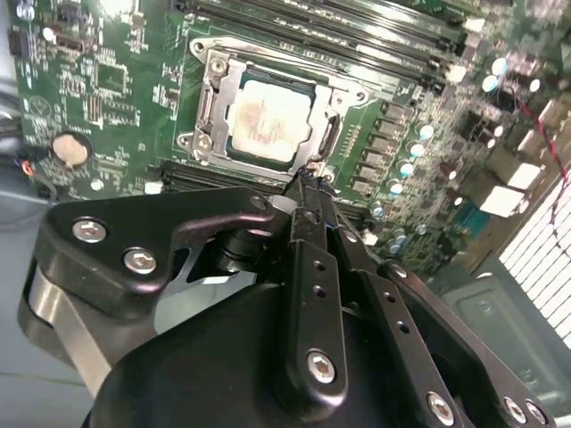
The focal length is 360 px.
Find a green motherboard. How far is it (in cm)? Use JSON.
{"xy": [389, 97], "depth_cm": 20.6}
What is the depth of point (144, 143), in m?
0.219
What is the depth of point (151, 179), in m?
0.214
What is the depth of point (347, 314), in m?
0.091
